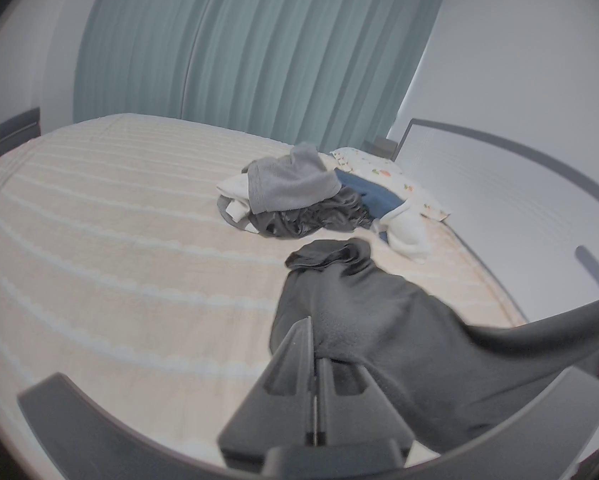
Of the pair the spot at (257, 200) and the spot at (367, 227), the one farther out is the spot at (367, 227).
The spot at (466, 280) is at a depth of 39cm.
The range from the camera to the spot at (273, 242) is 31cm.
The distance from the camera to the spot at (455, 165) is 62cm.
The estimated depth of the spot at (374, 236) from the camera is 44cm.
